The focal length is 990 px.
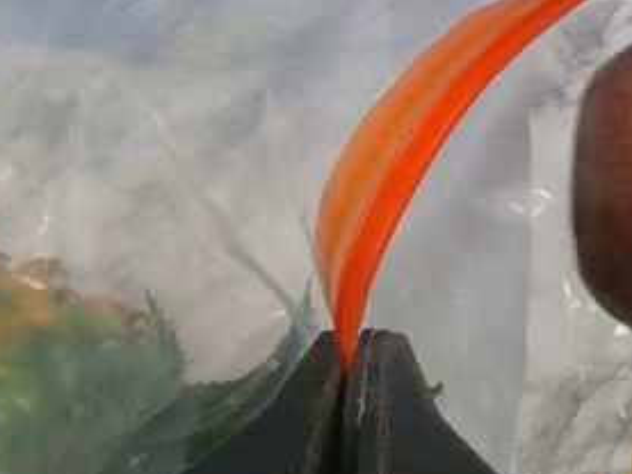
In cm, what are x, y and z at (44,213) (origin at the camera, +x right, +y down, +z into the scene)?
(-9.7, -0.9, 36.6)

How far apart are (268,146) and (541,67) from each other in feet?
0.46

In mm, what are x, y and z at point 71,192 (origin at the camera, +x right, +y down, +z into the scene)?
(-88, -16, 369)

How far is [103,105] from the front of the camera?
1.236ft

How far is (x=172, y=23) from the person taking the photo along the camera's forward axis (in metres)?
0.39

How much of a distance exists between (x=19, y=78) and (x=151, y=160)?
5.8cm

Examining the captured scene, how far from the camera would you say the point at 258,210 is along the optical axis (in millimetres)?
371

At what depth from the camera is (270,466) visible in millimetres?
93

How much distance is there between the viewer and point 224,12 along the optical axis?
0.40 metres

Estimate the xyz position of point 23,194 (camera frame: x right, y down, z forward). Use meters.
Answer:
(-0.104, -0.015, 0.366)

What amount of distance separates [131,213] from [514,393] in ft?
0.53

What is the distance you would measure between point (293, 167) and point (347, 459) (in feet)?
0.93

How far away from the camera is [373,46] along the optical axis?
1.284ft

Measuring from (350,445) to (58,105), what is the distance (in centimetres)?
30.2

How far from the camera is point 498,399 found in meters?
0.38

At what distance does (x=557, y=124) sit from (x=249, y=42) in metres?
0.14

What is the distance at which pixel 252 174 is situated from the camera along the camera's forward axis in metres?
0.37

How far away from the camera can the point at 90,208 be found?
36.8cm
